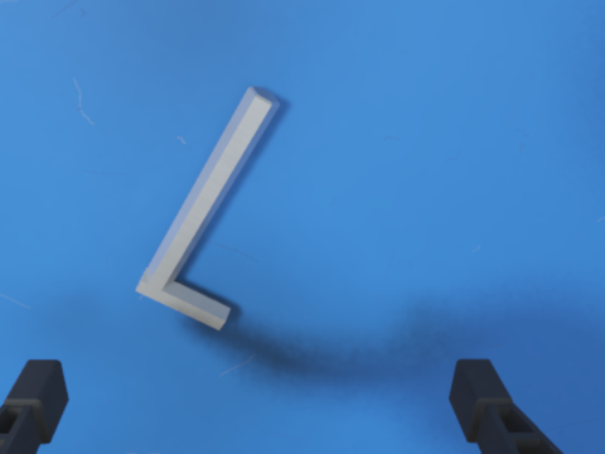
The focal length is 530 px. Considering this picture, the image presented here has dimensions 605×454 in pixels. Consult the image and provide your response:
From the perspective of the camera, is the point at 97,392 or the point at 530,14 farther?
the point at 97,392

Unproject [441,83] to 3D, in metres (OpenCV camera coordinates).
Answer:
(0.036, -0.037, 0.141)

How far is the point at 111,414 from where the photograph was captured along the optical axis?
0.683 ft

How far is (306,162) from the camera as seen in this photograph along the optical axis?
0.500 ft

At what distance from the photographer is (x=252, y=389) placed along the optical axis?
0.654ft

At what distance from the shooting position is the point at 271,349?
189 mm

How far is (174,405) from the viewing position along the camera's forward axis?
0.672 ft

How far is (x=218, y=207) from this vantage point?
16.0 cm

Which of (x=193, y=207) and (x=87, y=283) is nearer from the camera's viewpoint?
(x=193, y=207)

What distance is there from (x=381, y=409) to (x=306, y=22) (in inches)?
5.60

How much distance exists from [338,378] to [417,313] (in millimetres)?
40

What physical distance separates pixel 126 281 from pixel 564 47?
14.3cm

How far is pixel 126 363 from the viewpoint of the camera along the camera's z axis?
19.4 cm

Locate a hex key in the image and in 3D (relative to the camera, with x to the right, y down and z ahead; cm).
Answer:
(203, 211), at (-2.8, -0.5, 15.1)

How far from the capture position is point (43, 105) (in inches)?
5.65

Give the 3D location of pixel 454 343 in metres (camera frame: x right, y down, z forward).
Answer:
(0.052, 0.040, 0.187)

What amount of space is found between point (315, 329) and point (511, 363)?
6.9cm

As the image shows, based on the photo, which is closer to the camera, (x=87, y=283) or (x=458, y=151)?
(x=458, y=151)
